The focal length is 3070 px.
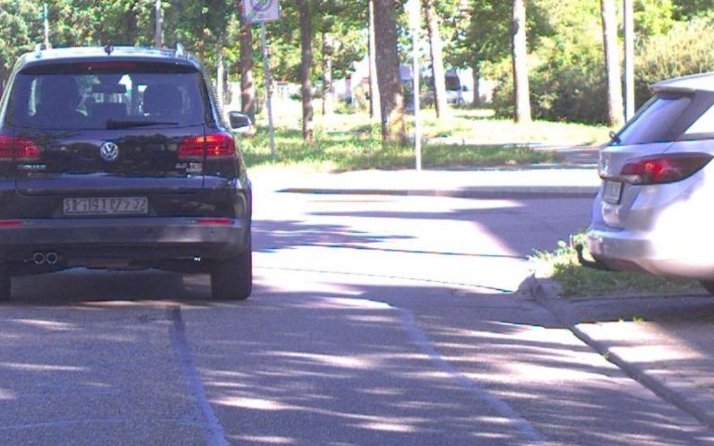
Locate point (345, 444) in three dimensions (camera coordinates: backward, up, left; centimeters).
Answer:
(-1263, -90, 5)

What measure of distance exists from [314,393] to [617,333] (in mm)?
3546

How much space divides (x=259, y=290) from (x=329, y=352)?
2.86m

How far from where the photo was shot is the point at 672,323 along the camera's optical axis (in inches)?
710

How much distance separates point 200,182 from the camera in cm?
1890

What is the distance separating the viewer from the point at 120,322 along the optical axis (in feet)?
60.2

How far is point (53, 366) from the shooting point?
15.8 meters

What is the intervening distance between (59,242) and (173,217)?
2.36 feet

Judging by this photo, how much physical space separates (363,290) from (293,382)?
5978 millimetres

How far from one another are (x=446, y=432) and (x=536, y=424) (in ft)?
1.36

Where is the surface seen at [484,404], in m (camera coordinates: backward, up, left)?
(-14.15, -0.82, -0.58)

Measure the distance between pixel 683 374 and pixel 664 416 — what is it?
1558 mm

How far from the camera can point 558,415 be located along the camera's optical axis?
1379cm

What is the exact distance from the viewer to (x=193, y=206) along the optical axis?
61.8ft

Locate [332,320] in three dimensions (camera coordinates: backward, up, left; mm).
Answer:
(-18715, -587, 147)

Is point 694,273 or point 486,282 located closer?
point 694,273

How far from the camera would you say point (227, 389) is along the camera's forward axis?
14790 millimetres

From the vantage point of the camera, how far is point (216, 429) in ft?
43.5

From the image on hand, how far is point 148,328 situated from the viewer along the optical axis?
59.4 feet
